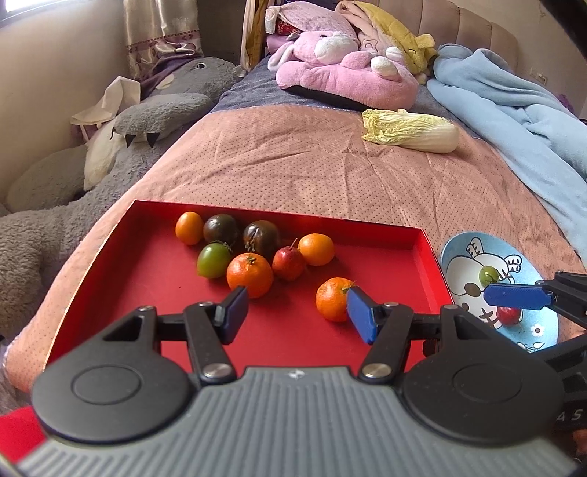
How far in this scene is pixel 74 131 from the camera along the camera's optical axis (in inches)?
32.95

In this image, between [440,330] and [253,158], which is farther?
[253,158]

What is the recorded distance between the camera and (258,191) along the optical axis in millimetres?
349

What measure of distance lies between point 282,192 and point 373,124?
27.0 centimetres

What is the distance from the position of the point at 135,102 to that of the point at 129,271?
1.034 meters

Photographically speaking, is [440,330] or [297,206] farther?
[297,206]

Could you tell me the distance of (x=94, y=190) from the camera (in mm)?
624

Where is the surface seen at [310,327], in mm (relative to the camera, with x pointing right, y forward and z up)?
(11, 224, -87)

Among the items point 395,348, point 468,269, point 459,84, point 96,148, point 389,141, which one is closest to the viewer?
point 395,348

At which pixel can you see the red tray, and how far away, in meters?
[154,265], 0.245 meters

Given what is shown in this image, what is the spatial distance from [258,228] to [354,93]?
450 millimetres

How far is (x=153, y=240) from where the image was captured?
0.872 feet

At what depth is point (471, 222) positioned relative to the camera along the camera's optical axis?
358 millimetres

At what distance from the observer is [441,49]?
1.049 m

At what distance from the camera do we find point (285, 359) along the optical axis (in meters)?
0.199

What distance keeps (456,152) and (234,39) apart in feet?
4.258

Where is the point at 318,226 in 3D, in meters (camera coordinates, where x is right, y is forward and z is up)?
(0.023, 0.291, -0.001)

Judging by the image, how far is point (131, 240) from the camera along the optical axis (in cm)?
25.7
